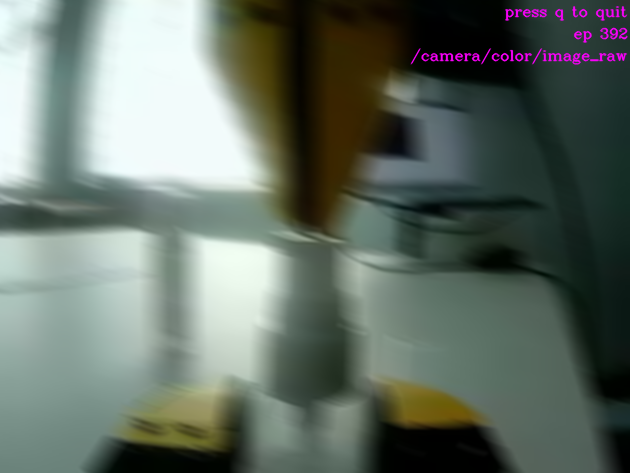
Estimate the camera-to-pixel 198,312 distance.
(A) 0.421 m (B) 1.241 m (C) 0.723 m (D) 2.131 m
A

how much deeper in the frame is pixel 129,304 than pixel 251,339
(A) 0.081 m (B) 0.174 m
A

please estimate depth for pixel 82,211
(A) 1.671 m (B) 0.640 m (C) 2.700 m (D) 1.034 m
A

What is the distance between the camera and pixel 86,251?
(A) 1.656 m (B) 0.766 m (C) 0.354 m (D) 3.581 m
B

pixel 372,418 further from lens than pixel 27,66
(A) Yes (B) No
B

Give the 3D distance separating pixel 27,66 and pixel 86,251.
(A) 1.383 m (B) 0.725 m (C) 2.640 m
C

